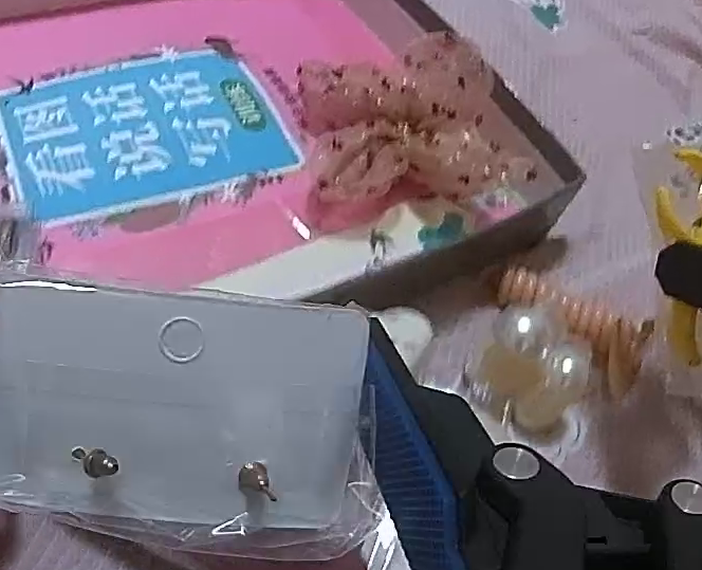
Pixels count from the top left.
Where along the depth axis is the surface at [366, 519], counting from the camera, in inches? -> about 4.1 in
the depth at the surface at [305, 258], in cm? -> about 25.3 cm
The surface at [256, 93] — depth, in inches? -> about 11.6 in
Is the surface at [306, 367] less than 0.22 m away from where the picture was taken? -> yes
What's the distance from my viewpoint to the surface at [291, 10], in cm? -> about 35.1 cm
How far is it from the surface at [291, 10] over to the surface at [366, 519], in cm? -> about 31.7 cm
